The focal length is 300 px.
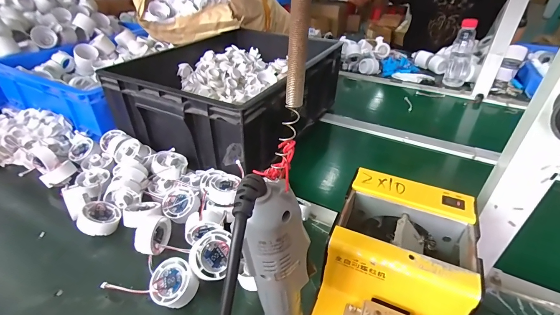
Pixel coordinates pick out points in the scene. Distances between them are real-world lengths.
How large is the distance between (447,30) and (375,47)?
40.2cm

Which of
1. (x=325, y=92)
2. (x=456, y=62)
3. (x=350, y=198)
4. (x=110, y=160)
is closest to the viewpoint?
(x=350, y=198)

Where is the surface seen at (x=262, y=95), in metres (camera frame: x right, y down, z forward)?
(-0.029, -0.103, 0.488)

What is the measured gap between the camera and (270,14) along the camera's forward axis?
1024 mm

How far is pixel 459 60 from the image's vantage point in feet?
2.98

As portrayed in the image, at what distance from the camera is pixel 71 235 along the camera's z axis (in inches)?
18.11

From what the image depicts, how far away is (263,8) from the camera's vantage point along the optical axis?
971 millimetres

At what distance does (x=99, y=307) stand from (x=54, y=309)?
5.4 cm

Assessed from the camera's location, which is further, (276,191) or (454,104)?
(454,104)

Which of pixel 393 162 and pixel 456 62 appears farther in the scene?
pixel 393 162

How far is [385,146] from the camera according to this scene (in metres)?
2.08

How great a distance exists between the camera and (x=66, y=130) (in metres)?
0.66

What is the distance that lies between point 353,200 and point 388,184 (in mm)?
43

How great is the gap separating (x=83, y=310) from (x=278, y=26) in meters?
1.04

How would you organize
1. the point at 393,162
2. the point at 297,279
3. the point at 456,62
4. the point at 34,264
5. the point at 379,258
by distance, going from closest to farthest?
the point at 297,279
the point at 379,258
the point at 34,264
the point at 456,62
the point at 393,162

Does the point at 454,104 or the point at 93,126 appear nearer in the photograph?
the point at 93,126

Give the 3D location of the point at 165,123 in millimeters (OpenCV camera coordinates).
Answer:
(-221, -66, 571)

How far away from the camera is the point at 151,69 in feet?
2.25

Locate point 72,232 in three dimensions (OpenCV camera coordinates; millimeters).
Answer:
(-323, 117, 462)

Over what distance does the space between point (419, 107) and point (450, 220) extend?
87.4 cm

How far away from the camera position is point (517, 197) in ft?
1.02

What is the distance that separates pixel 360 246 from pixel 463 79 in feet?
3.06

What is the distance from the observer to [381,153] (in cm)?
208.8
